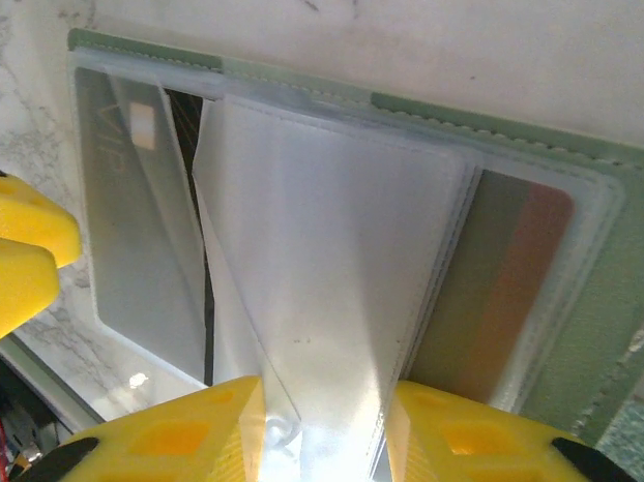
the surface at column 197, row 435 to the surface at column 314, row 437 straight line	4.2 centimetres
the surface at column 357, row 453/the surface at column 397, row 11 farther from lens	The surface at column 357, row 453
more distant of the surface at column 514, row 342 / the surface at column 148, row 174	The surface at column 148, row 174
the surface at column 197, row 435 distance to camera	7.0 centimetres
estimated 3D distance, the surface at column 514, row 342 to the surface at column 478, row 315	0.8 centimetres
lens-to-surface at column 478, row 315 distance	7.6 centimetres
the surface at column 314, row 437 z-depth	10.3 centimetres
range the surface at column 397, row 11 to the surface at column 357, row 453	9.7 centimetres
